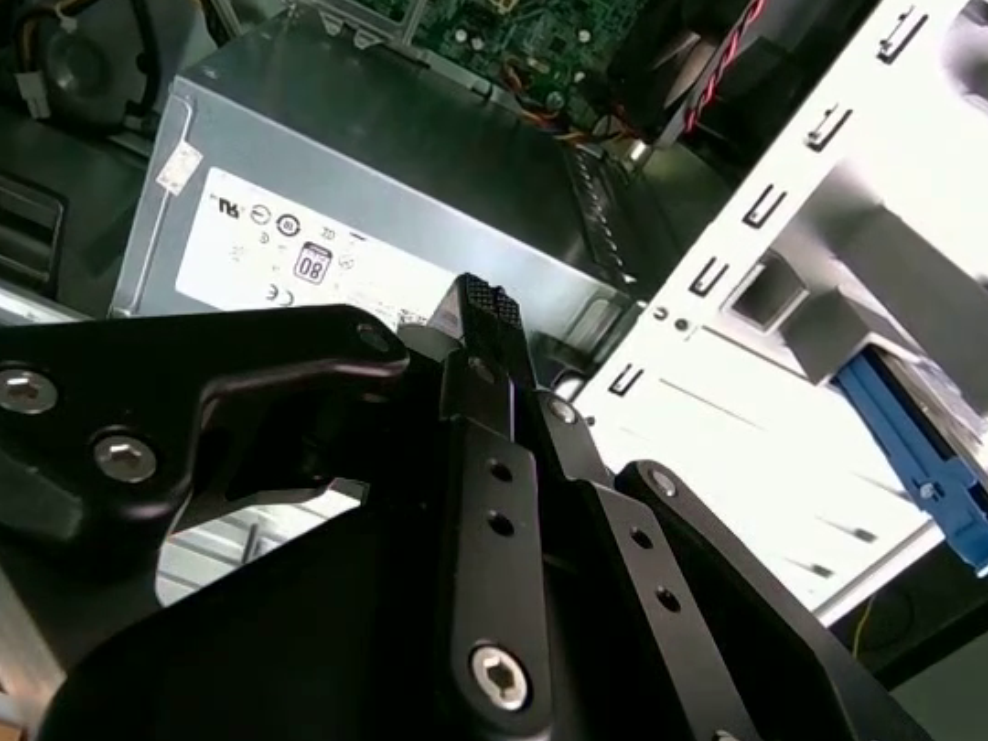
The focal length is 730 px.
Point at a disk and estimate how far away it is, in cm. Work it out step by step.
Location: (926, 465)
Opposite edges: (903, 482), (949, 446)
Apparent size = √((949 - 903)² + (482 - 446)²) = 58 px
Physical size ≈ 2.3 cm
Depth = focal length × physical size / apparent size = 730 × 2.3 / 58 = 28.9 cm
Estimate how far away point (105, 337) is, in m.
0.087
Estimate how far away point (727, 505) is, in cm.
46.5
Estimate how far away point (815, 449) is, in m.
0.436
